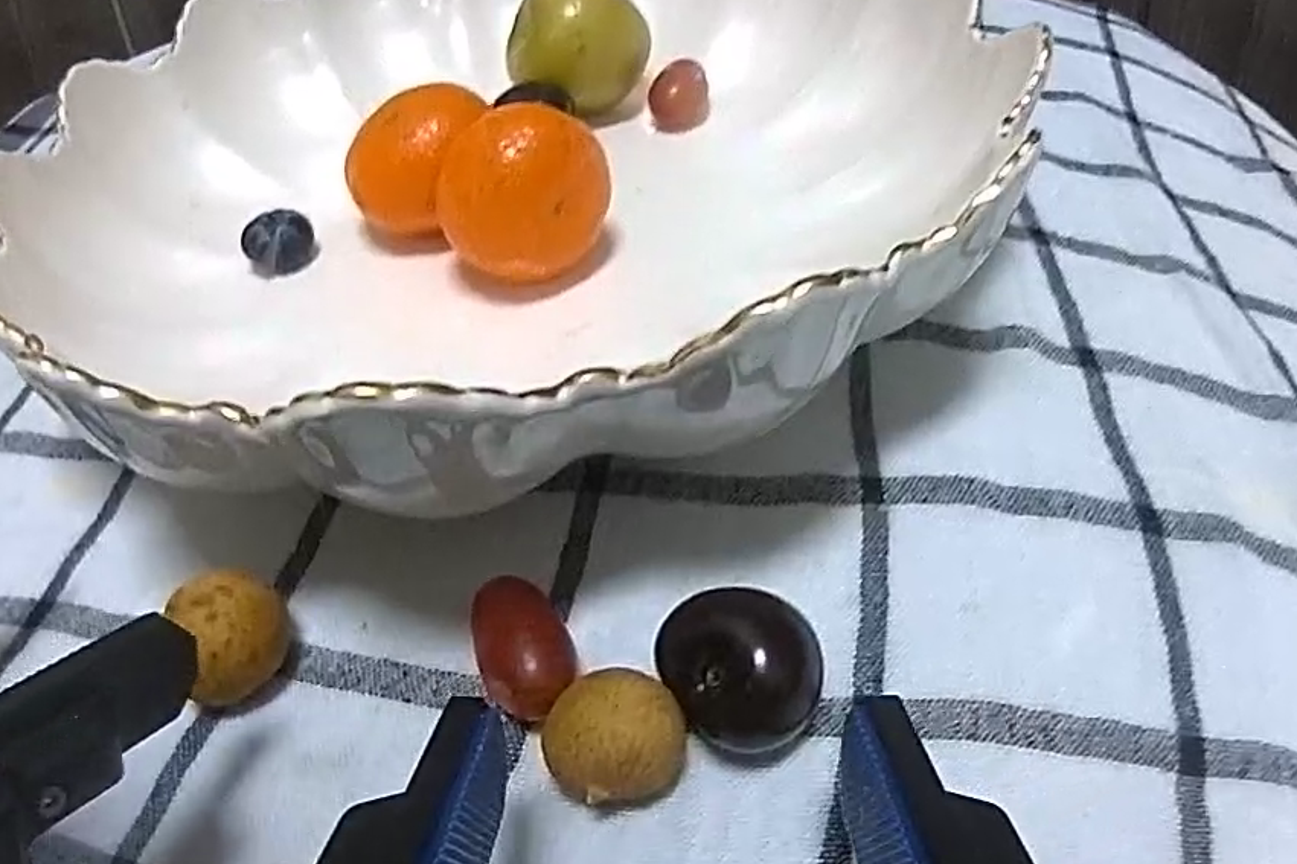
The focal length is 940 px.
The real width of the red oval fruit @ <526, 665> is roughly 1.8 cm.
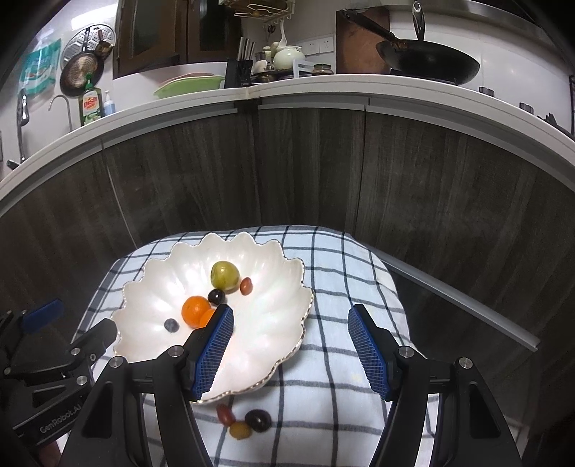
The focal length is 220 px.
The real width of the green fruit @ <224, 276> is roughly 4.7 cm.
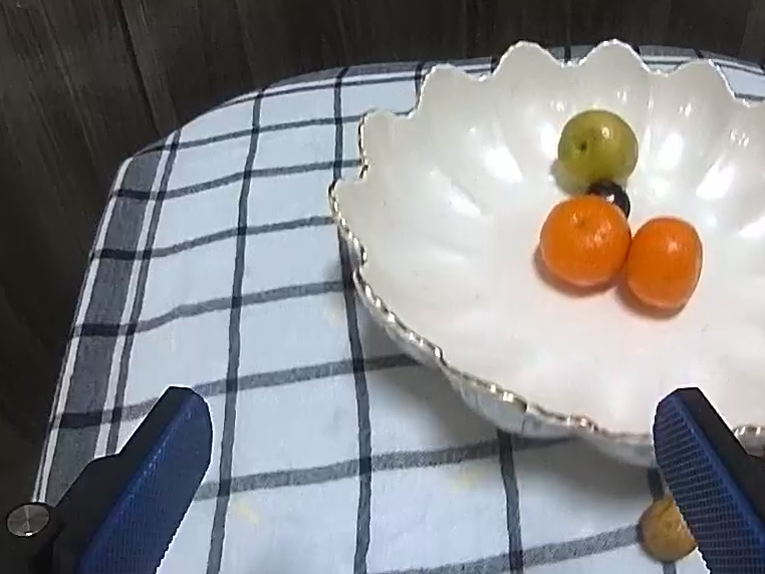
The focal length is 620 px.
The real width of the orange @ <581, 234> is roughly 4.5 cm.
